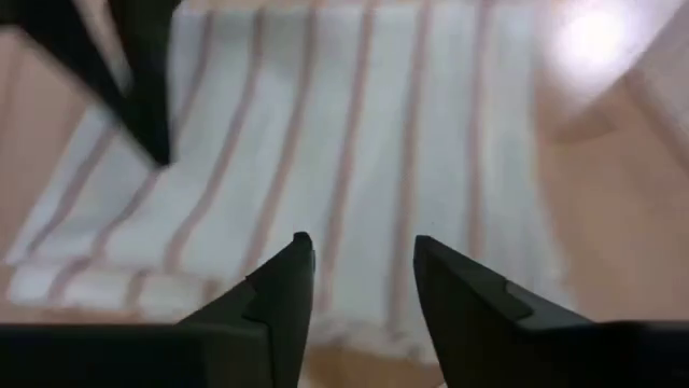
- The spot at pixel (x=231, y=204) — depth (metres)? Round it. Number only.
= 0.19
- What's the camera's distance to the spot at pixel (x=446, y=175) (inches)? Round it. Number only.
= 8
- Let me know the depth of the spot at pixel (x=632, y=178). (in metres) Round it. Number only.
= 0.19
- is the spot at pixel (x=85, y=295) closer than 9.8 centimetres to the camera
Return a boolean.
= False
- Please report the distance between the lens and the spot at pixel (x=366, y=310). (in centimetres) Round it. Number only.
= 17
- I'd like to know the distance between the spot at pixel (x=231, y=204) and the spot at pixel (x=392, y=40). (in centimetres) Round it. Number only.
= 15
